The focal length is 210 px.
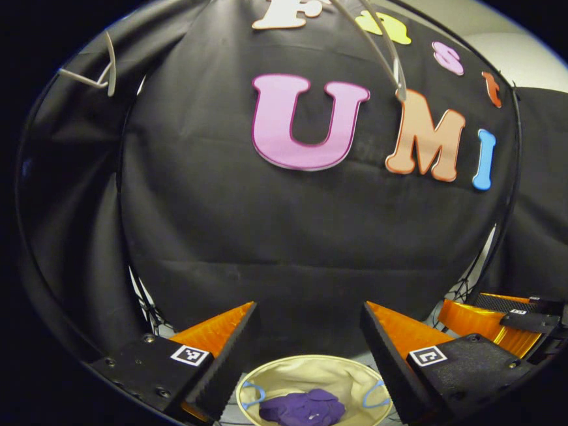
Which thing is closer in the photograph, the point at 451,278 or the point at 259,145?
the point at 259,145

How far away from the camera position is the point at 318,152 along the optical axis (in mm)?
472

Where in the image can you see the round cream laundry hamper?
(286, 373)

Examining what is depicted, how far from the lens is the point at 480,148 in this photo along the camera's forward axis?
1.523 feet

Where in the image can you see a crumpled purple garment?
[303,410]

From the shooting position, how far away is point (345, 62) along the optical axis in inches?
15.54

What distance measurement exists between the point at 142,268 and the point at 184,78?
583mm

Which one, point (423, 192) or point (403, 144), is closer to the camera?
point (403, 144)

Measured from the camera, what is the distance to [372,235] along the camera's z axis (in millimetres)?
550

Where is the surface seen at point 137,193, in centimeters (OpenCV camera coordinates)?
(-36.6, -5.3, 42.4)

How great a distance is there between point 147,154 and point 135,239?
249mm

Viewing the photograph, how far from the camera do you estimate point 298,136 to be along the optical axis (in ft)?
1.518

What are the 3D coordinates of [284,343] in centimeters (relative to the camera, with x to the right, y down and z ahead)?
(-2.0, 57.0, 66.0)

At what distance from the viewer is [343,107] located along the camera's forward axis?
43.5 cm

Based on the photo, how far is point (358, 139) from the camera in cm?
46.3

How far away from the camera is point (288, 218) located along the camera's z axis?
515mm

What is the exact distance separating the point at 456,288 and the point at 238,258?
1.292 meters

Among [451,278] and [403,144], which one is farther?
[451,278]

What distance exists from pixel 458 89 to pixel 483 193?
1.550ft
